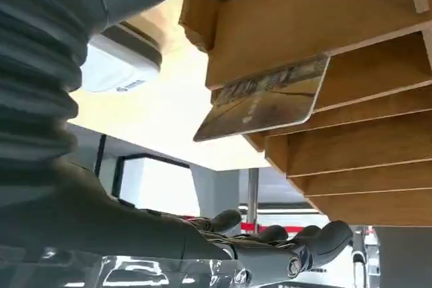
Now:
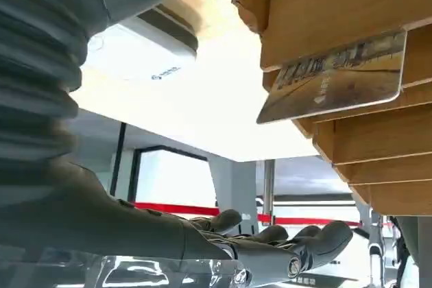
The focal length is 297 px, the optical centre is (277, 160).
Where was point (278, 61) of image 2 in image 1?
[220, 80]
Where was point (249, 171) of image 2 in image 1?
[232, 179]
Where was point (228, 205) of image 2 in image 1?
[211, 212]
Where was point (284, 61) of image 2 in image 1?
[225, 81]
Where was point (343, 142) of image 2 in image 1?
[295, 156]
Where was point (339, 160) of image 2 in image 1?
[292, 172]
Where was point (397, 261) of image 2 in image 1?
[379, 269]
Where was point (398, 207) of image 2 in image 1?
[352, 217]
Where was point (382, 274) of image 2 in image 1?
[365, 282]
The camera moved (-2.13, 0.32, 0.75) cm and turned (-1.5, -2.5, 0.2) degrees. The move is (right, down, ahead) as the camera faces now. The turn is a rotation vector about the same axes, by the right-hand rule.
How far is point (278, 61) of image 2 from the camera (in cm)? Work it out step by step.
Match in image 1: (220, 80)
Lens distortion: small
Corrected for the turn = (220, 80) rotated by (1.5, 2.5, -0.2) degrees = (233, 72)
Parallax in x = 233 - 278 = -45 px
Pixels from centre = 233 - 277 = -44 px
Depth = (focal length × move right - pixels from centre × move ahead) / parallax = (297 × (-2.13) - (-44) × 0.75) / (-45) = (-632.61 - (-33)) / (-45) = -599.61 / (-45) = 13.3 cm
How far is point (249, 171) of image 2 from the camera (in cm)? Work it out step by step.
Match in image 1: (232, 179)
Lens distortion: small
Corrected for the turn = (232, 179) rotated by (1.5, 2.5, -0.2) degrees = (245, 171)
Parallax in x = 245 - 249 = -4 px, too small to triangulate
Depth by eye ≈ 157.5 cm
